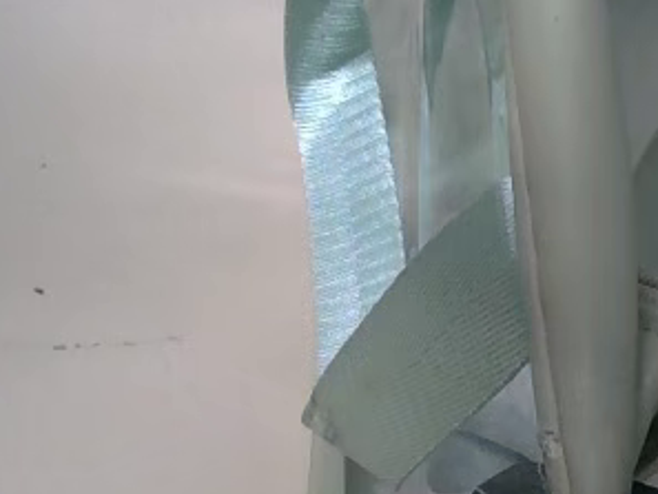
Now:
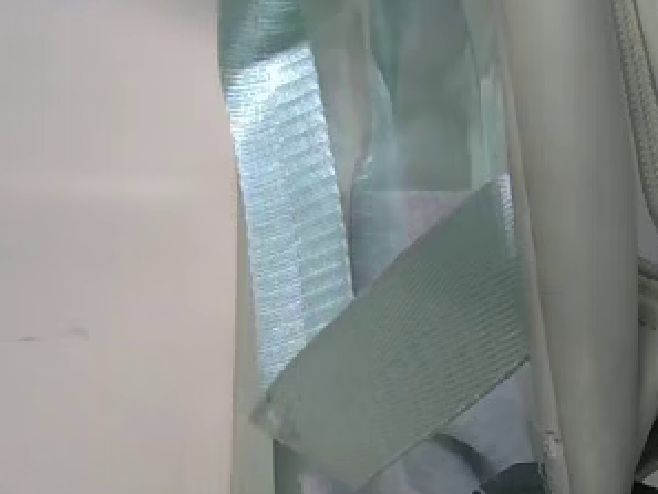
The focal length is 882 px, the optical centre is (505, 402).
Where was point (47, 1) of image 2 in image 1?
[148, 20]
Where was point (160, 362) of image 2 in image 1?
[249, 369]
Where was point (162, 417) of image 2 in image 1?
[251, 423]
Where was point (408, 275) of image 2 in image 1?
moved
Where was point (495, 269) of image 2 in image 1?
moved
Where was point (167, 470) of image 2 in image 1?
[254, 474]
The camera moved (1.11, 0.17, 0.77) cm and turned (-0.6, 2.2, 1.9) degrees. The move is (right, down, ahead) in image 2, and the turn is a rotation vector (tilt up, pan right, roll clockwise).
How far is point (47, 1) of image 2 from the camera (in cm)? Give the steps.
Match in image 1: (148, 20)
Lens distortion: too large to triangulate
Depth ≈ 26.7 cm
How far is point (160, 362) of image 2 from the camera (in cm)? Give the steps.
Match in image 1: (249, 369)
Lens distortion: small
Corrected for the turn = (249, 369) rotated by (0.6, -2.2, -1.9) degrees = (211, 368)
Disparity in x = 211 − 160 = 51 px
Pixels from centre = 211 − 505 = -294 px
Depth = (focal length × move right − pixels from centre × move ahead) ÷ disparity = (882 × 1.11 − (-294) × 0.77) ÷ 51 = (979.02 − (-226.38)) ÷ 51 = 1205.4 ÷ 51 = 23.6 cm
